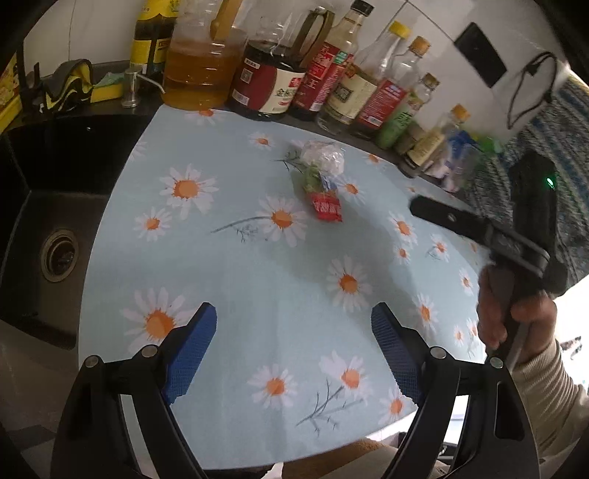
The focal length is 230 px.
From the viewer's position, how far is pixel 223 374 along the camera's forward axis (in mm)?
149

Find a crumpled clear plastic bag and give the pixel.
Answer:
[324, 157]

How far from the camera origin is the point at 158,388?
0.051m

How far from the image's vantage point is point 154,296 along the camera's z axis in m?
0.153

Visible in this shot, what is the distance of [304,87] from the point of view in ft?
1.000

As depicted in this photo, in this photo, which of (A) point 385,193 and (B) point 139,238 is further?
(A) point 385,193

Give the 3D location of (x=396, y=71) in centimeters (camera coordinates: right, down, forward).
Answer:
(17.5, -30.4, 27.9)

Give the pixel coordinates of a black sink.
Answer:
(55, 206)

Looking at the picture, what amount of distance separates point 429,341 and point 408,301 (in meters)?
0.067

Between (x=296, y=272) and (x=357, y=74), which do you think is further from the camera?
(x=357, y=74)

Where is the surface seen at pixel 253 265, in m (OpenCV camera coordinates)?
(-0.038, 0.017, 0.202)

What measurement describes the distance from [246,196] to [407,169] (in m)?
0.353

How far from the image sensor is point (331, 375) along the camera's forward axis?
18.2 cm

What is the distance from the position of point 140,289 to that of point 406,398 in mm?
292

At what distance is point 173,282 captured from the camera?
16.6 centimetres

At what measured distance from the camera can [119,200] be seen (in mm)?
170

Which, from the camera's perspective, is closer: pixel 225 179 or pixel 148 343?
pixel 148 343

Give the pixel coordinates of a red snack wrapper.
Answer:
(326, 207)

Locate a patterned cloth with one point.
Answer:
(567,155)

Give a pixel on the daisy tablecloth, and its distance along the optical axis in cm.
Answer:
(258,295), 19.2 cm

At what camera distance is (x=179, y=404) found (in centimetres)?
12.3
